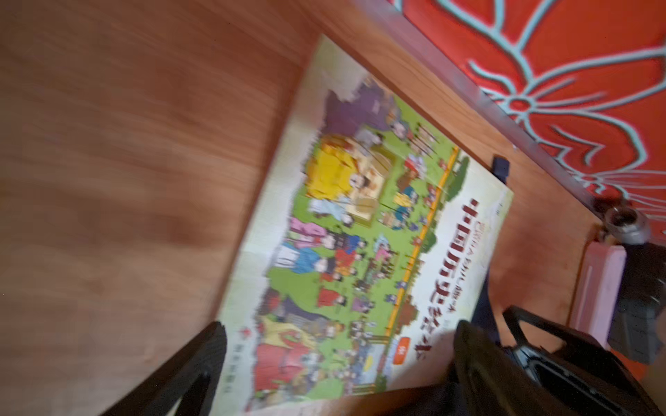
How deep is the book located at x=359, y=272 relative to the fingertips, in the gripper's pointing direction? Close to 6.6 cm.
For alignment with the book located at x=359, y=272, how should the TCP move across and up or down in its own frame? Go 1.7 cm to the right and 2.9 cm down.
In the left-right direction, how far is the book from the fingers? It's 1.7 cm to the right.
